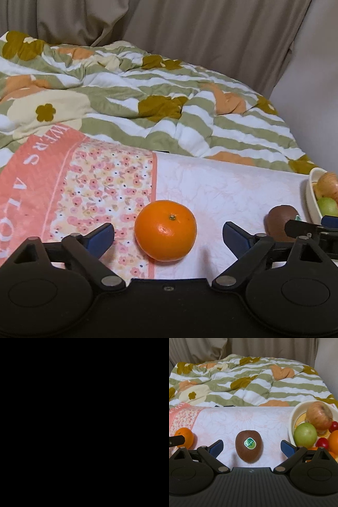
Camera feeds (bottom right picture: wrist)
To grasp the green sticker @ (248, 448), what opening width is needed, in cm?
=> 2.1 cm
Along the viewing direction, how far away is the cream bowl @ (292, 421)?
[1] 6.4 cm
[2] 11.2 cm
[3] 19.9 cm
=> 3
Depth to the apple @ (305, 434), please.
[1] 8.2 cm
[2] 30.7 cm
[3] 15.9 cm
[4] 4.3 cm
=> 3
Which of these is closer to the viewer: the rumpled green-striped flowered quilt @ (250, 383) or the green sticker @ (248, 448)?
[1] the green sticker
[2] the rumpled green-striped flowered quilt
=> 1
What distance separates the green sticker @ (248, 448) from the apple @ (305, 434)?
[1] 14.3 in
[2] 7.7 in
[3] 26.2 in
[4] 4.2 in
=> 4
